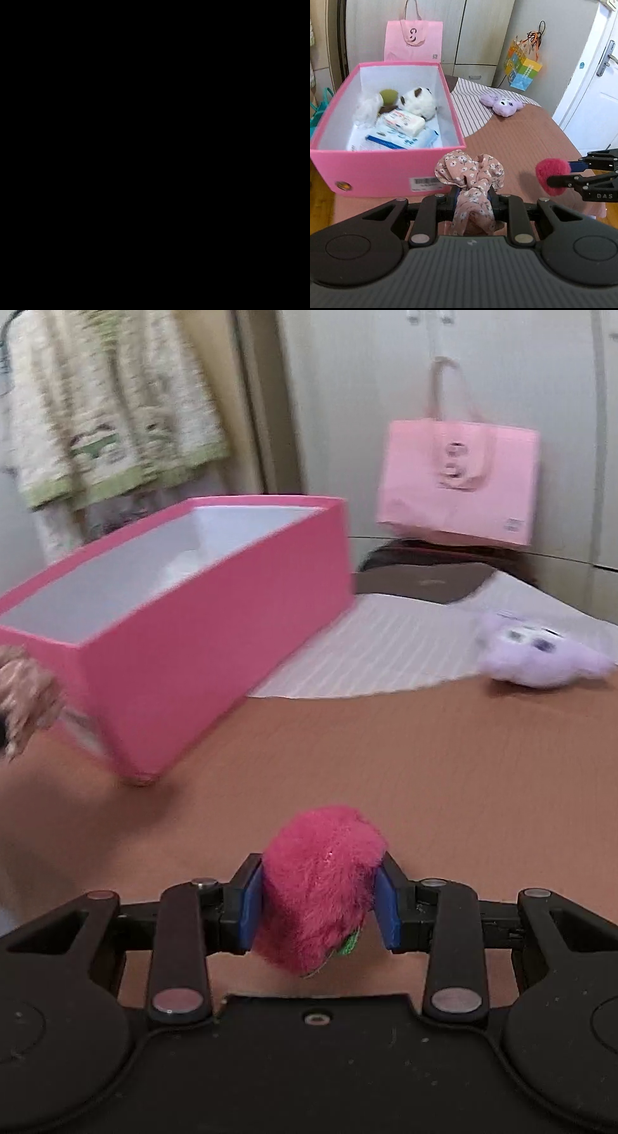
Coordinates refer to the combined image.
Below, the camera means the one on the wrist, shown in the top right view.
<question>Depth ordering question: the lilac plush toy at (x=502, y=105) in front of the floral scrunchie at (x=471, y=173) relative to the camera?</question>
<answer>No</answer>
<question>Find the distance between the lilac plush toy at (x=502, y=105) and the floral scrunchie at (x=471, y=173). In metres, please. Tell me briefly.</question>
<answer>roughly 0.343 meters</answer>
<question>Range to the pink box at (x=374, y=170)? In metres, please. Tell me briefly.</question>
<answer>About 0.200 meters.</answer>
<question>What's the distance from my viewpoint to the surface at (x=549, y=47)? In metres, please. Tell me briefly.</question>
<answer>The surface at (x=549, y=47) sits about 0.724 meters away.</answer>
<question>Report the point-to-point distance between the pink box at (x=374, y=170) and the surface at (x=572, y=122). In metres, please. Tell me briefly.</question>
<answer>That's roughly 1.025 meters.</answer>
